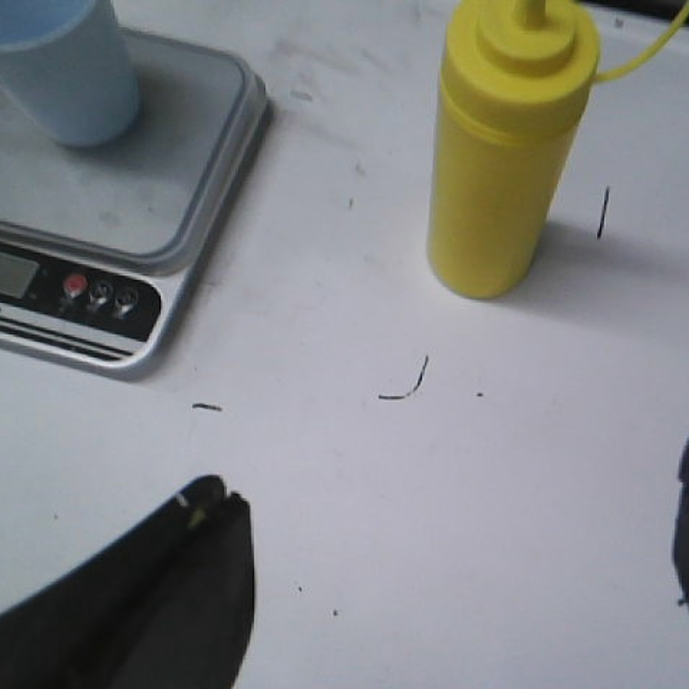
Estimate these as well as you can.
Input: Passing an item from the spot of the cup at [58, 50] to the spot of the bottle at [521, 58], which image direction does it move: left or right?
Output: right
Input: If tape were laid horizontally from the left edge of the picture, which would it reach only using more tape, the bottle at [521, 58] or the cup at [58, 50]?
Output: the bottle
